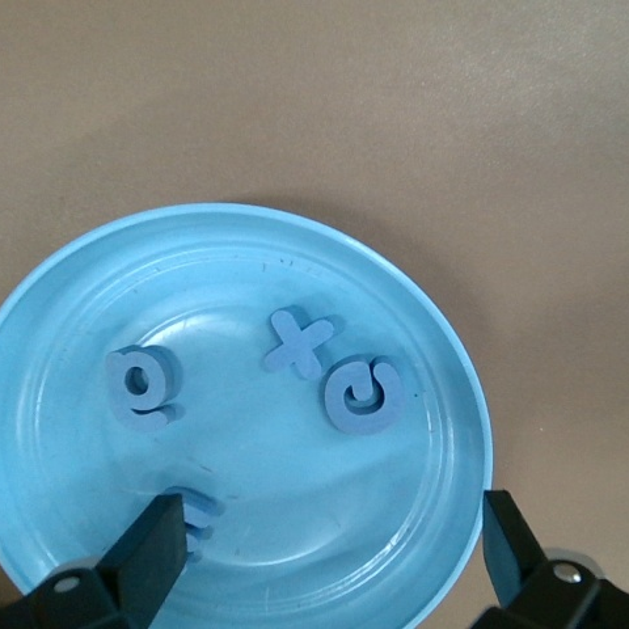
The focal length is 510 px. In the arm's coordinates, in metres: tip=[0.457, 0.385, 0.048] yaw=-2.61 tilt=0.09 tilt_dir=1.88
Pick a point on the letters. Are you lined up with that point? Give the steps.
Letters: pixel (364, 396)
Spot straight below the gripper: (342, 438)
Gap right in the picture ≈ 0.011 m
Gap up in the picture ≈ 0.020 m
Picture right, in the arm's axes = (cos(yaw), sin(yaw)) = (cos(-2.61), sin(-2.61)) = (-0.862, -0.507)
Picture up, in the arm's axes = (-sin(yaw), cos(yaw)) = (0.507, -0.862)
Move = gap right × picture right + gap up × picture up = 0.011 × (-0.862, -0.507) + 0.020 × (0.507, -0.862) = (0.001, -0.023) m
Goal = tip + move = (0.457, 0.385) + (0.001, -0.023) = (0.458, 0.362) m
Distance to move = √(0.001² + (-0.023)²) = 0.023 m
Lined up (within 0.02 m)? 0.023 ≥ 0.02, so no
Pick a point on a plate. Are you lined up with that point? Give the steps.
Plate: pixel (51, 328)
Spot straight below the gripper: (342, 438)
Gap right in the picture ≈ -0.108 m
Gap up in the picture ≈ 0.051 m
Picture right, in the arm's axes = (cos(yaw), sin(yaw)) = (cos(-2.61), sin(-2.61)) = (-0.862, -0.507)
Picture up, in the arm's axes = (-sin(yaw), cos(yaw)) = (0.507, -0.862)
Move = gap right × picture right + gap up × picture up = -0.108 × (-0.862, -0.507) + 0.051 × (0.507, -0.862) = (0.119, 0.011) m
Goal = tip + move = (0.457, 0.385) + (0.119, 0.011) = (0.576, 0.396) m
Distance to move = √(0.119² + 0.011²) = 0.120 m
Lined up (within 0.02 m)? 0.120 ≥ 0.02, so no
